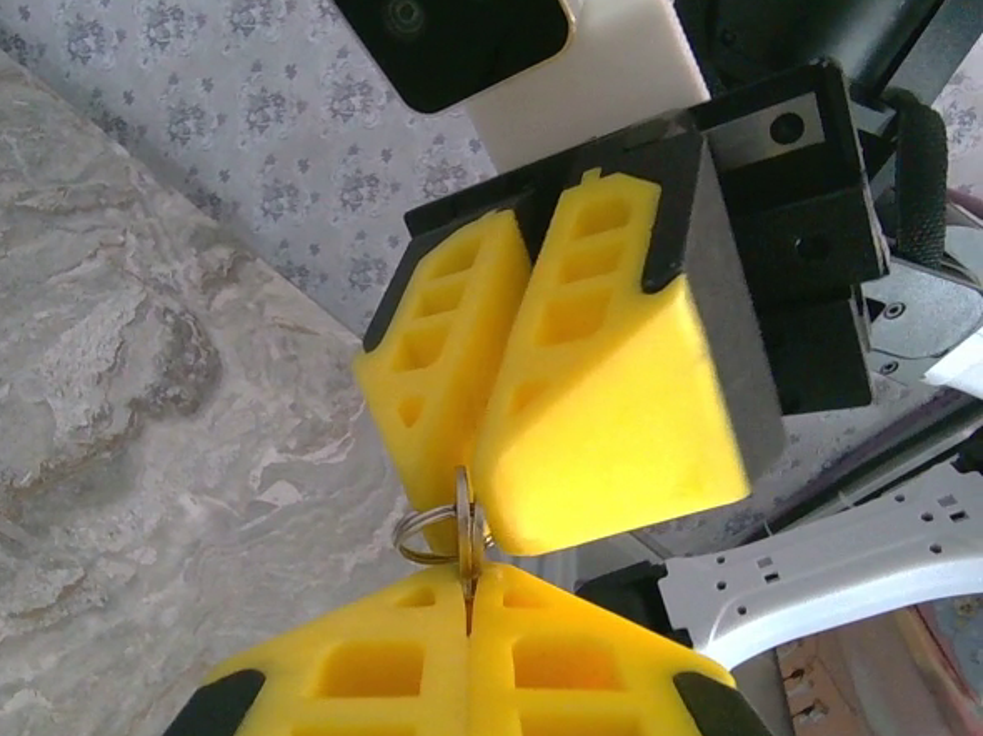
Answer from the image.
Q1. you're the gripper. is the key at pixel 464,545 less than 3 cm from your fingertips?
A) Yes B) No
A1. A

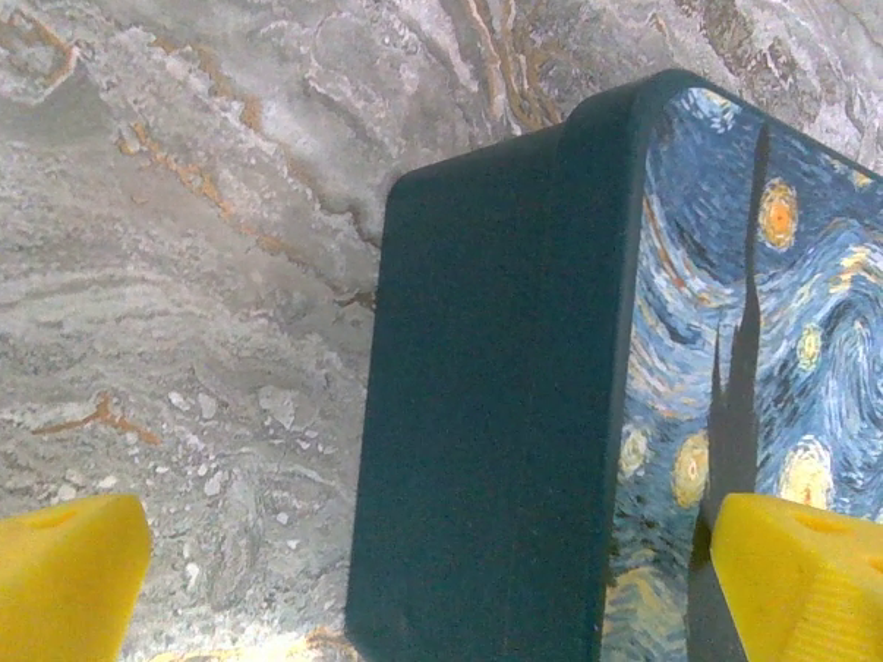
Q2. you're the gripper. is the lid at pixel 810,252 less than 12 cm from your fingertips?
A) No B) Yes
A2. B

